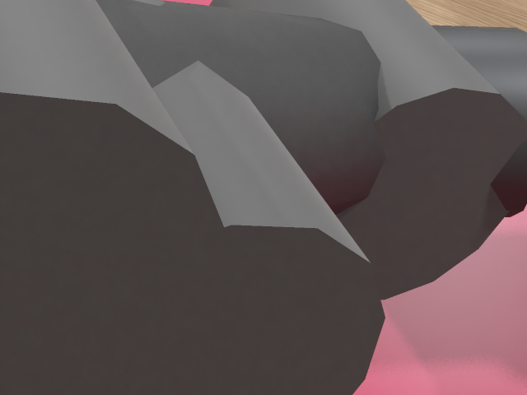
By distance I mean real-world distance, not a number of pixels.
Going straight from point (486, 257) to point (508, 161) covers 148 mm.
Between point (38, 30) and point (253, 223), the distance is 62 mm.
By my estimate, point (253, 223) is 250 mm from the camera.
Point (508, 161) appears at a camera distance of 444 mm.
